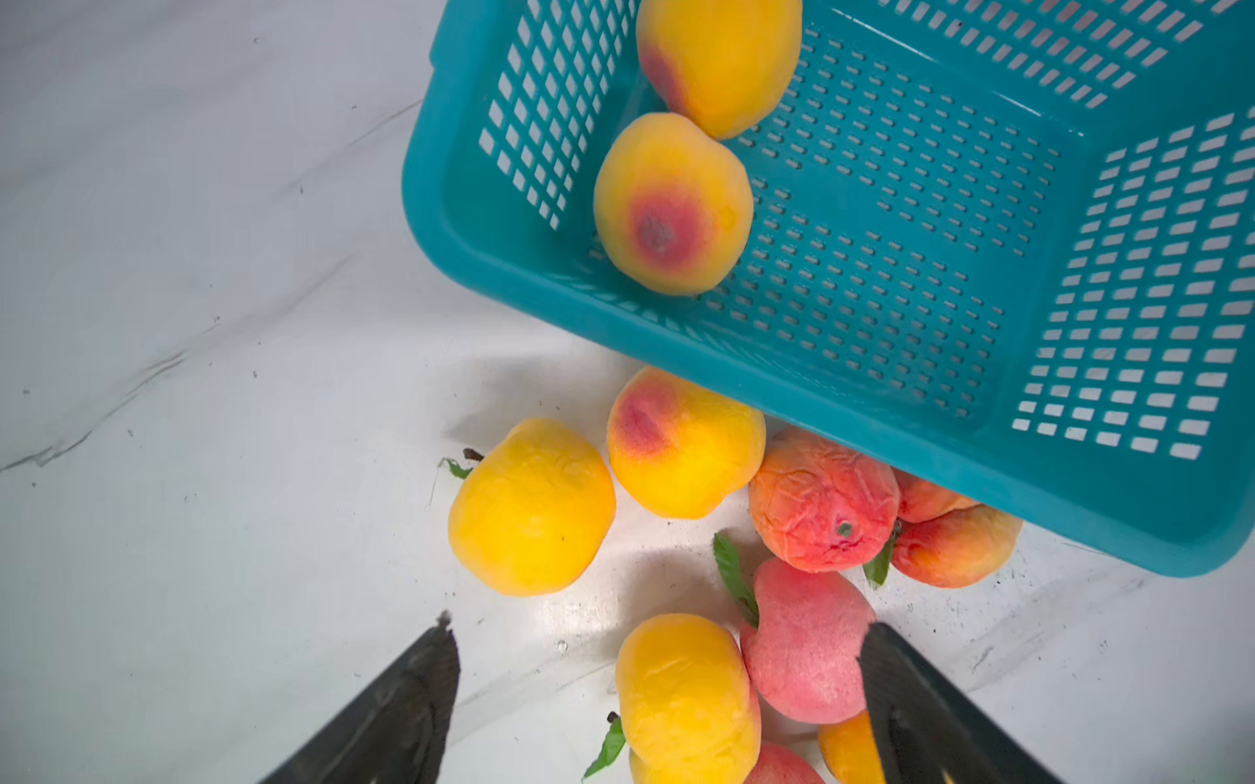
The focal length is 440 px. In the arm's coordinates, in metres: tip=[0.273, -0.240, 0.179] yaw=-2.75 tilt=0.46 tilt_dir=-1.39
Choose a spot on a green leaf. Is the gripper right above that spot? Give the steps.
Green leaf: pixel (725, 551)
Going straight down, the gripper lands at: (618, 499)
Error right in the image ≈ 0.064 m
Error up in the image ≈ -0.041 m
Image right, in the arm's axes = (cos(yaw), sin(yaw)) = (cos(-2.75), sin(-2.75)) = (-0.924, -0.382)
Image up, in the arm's axes = (-sin(yaw), cos(yaw)) = (0.382, -0.924)
Move = error right × image right + error up × image up = 0.064 × (-0.924, -0.382) + (-0.041) × (0.382, -0.924) = (-0.075, 0.013) m
Goal = tip + move = (0.273, -0.240) + (-0.075, 0.013) = (0.198, -0.227) m
Distance to move = √((-0.075)² + 0.013²) = 0.076 m
Lined up (within 0.02 m)? 0.076 ≥ 0.02, so no
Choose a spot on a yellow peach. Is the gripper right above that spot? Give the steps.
Yellow peach: pixel (686, 439)
Going straight down, the gripper lands at: (618, 499)
Error right in the image ≈ 0.027 m
Error up in the image ≈ 0.030 m
Image right, in the arm's axes = (cos(yaw), sin(yaw)) = (cos(-2.75), sin(-2.75)) = (-0.924, -0.382)
Image up, in the arm's axes = (-sin(yaw), cos(yaw)) = (0.382, -0.924)
Move = error right × image right + error up × image up = 0.027 × (-0.924, -0.382) + 0.030 × (0.382, -0.924) = (-0.013, -0.038) m
Goal = tip + move = (0.273, -0.240) + (-0.013, -0.038) = (0.260, -0.278) m
Distance to move = √((-0.013)² + (-0.038)²) = 0.040 m
Lined up (within 0.02 m)? 0.040 ≥ 0.02, so no
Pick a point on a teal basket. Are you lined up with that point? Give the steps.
Teal basket: pixel (982, 300)
Going straight down, the gripper lands at: (618, 499)
Error right in the image ≈ 0.222 m
Error up in the image ≈ 0.097 m
Image right, in the arm's axes = (cos(yaw), sin(yaw)) = (cos(-2.75), sin(-2.75)) = (-0.924, -0.382)
Image up, in the arm's axes = (-sin(yaw), cos(yaw)) = (0.382, -0.924)
Move = error right × image right + error up × image up = 0.222 × (-0.924, -0.382) + 0.097 × (0.382, -0.924) = (-0.168, -0.174) m
Goal = tip + move = (0.273, -0.240) + (-0.168, -0.174) = (0.105, -0.414) m
Distance to move = √((-0.168)² + (-0.174)²) = 0.242 m
Lined up (within 0.02 m)? 0.242 ≥ 0.02, so no
